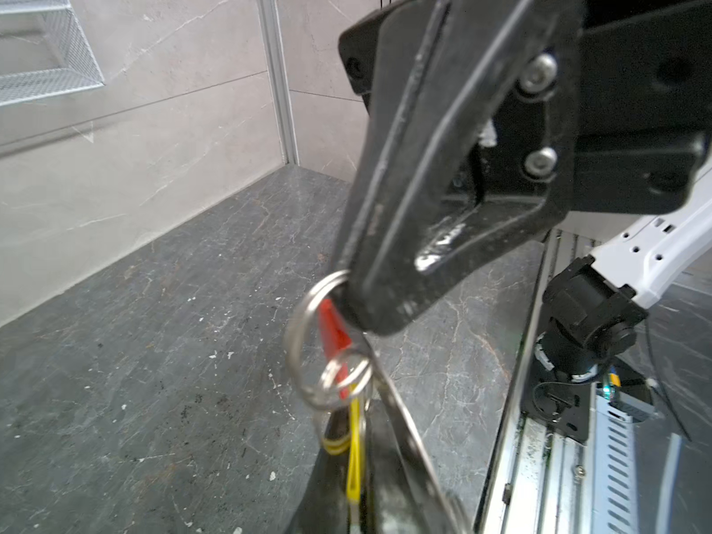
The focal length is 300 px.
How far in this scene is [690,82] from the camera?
64 millimetres

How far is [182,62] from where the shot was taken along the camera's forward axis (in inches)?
23.67

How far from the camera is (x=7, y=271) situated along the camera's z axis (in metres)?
0.494

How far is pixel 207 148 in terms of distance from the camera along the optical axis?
70.6 cm

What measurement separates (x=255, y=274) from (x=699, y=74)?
565 millimetres

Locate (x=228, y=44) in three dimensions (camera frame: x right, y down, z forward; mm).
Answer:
(-291, -476, 664)

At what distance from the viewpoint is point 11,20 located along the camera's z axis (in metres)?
0.404

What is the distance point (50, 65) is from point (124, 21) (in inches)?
5.56

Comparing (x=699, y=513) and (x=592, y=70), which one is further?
(x=699, y=513)

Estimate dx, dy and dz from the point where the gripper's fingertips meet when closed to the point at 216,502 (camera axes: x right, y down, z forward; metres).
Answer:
(-0.145, 0.181, 0.227)

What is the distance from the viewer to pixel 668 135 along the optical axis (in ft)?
0.233

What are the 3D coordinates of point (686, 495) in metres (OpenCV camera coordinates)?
(0.338, 0.218, 0.312)

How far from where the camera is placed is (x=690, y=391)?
0.383 metres

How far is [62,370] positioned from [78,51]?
0.422 m

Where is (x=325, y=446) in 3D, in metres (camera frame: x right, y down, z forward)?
(-0.008, 0.043, 0.080)

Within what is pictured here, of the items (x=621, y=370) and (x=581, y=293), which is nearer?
(x=581, y=293)

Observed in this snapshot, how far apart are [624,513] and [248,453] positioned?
0.393 m

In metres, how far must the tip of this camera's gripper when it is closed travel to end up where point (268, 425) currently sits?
0.326

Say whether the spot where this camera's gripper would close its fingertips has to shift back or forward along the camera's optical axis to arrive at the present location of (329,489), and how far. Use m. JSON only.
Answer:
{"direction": "back", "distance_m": 0.028}

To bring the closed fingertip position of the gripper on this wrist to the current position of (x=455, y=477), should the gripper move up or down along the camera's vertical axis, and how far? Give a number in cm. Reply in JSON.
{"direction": "down", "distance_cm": 16.5}

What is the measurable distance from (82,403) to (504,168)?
0.541 metres

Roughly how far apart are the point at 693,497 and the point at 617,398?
98mm

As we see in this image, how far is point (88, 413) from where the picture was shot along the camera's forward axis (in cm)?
39.2

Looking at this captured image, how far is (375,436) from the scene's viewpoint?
0.079m

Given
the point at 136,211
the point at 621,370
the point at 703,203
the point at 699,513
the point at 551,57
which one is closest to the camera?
the point at 551,57

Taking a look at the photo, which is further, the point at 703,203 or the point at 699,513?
the point at 699,513

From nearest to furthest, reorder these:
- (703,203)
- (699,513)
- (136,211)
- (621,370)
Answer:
(703,203), (699,513), (621,370), (136,211)
